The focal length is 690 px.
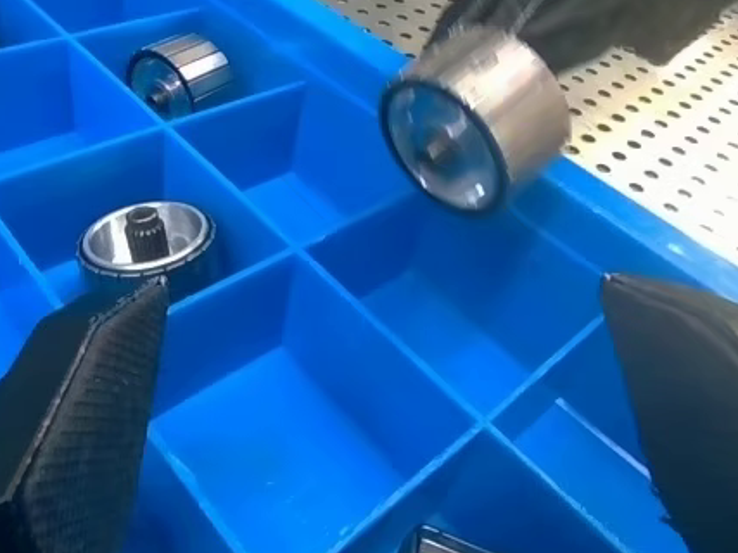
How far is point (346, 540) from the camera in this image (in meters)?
0.121

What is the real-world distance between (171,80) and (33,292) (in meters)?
0.094

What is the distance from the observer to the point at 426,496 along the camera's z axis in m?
0.140

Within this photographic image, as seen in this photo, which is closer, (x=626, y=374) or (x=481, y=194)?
(x=626, y=374)

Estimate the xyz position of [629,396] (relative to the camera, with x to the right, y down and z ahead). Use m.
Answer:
(0.036, 0.016, 0.097)

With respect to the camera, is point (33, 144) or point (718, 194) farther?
point (718, 194)

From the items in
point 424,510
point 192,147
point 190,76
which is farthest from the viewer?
point 190,76

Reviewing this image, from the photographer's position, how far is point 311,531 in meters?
0.149

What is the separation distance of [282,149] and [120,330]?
5.69 inches

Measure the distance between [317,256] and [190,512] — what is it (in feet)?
0.230

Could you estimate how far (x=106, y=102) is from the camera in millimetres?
198

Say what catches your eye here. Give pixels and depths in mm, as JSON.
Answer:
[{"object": "carried roller", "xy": [474, 125], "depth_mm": 136}]

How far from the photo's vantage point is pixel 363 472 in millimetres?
161

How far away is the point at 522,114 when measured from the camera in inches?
5.37

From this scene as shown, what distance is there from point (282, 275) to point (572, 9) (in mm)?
89

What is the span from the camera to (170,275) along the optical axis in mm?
160

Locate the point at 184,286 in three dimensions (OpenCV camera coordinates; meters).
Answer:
(-0.045, 0.002, 0.164)

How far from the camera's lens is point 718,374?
78 mm
